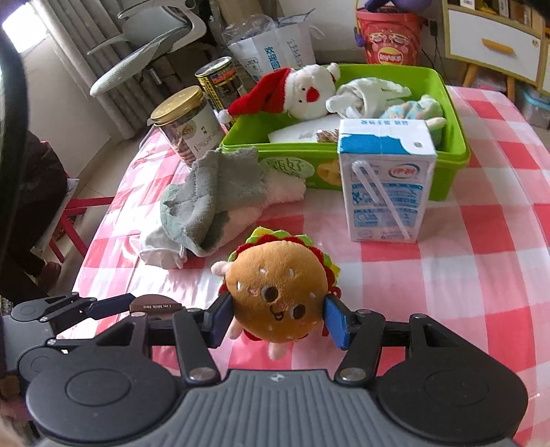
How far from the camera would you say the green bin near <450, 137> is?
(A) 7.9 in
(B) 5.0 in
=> (A) 7.9 in
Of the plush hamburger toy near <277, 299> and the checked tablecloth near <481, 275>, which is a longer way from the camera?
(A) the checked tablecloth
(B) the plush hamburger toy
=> (A) the checked tablecloth
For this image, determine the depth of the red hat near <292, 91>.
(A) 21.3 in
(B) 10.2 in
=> (B) 10.2 in
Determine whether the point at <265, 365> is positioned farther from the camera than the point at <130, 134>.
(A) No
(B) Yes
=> (A) No
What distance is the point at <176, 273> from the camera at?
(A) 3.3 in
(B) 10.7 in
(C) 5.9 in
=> (B) 10.7 in
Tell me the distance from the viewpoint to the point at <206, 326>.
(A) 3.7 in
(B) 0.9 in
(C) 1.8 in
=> (A) 3.7 in
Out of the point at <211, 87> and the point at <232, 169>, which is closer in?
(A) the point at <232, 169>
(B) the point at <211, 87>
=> (A) the point at <232, 169>
